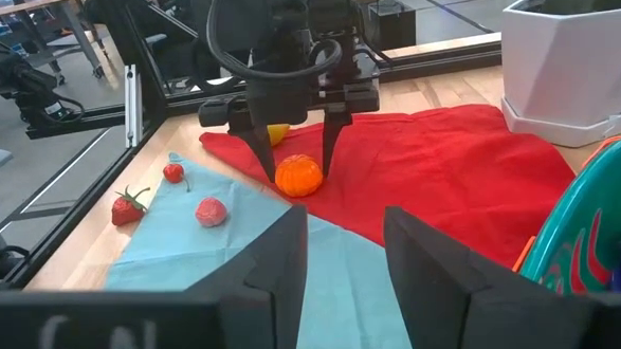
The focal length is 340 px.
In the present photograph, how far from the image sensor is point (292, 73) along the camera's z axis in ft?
0.89

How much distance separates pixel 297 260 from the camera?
0.266ft

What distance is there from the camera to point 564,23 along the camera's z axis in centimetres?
30.3

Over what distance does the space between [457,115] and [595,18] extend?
7.19 inches

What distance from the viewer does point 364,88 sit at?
350mm

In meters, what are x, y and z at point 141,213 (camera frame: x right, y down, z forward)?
(-0.197, 0.045, 0.402)

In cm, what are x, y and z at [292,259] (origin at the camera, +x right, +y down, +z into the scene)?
(-0.4, 1.8, 7.4)

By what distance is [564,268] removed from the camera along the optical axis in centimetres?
21.1

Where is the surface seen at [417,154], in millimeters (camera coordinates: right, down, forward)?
(126, -23, 402)

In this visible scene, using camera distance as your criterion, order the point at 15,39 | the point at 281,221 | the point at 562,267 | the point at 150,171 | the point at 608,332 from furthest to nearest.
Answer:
the point at 15,39
the point at 150,171
the point at 562,267
the point at 281,221
the point at 608,332

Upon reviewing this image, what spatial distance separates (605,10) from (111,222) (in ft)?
1.87

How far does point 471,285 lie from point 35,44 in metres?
5.17

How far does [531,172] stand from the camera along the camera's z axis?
0.33 meters

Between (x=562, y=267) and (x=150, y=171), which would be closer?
(x=562, y=267)

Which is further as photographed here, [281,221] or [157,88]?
[157,88]

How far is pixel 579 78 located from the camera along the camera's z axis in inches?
13.00

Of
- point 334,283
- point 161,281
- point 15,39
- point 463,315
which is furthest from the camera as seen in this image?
point 15,39

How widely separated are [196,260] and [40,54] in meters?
4.84

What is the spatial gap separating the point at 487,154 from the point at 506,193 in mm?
61

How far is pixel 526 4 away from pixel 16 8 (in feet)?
15.22

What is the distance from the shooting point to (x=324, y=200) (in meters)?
0.37

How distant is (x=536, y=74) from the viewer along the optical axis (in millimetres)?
347
